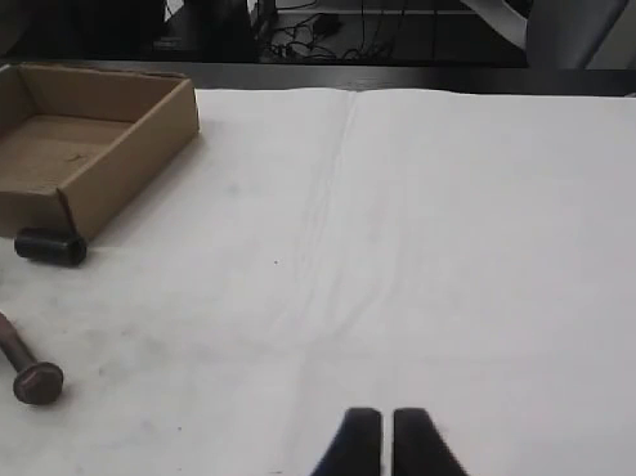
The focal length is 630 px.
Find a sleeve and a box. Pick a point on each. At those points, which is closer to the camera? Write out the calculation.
Sleeve: pixel (48, 246), depth ≈ 35.2 cm
Box: pixel (131, 135), depth ≈ 39.9 cm
Compare the depths: 35.2 < 39.9
Closer: sleeve
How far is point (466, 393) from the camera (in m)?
0.289
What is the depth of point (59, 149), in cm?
45.9
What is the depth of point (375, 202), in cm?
40.8
